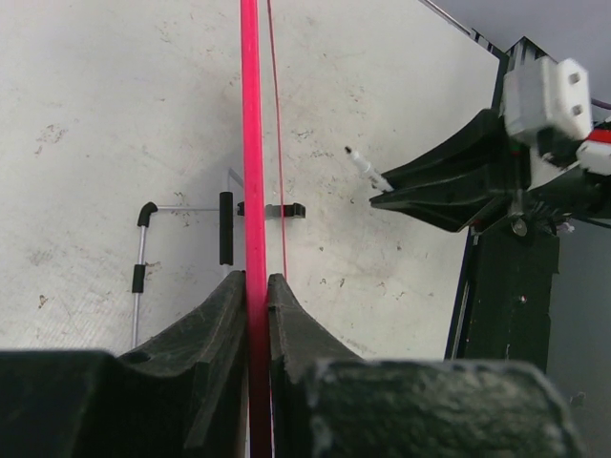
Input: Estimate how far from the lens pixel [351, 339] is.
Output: 45.7cm or so.
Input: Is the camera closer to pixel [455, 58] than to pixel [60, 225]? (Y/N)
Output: N
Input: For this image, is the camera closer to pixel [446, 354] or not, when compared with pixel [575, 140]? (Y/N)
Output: N
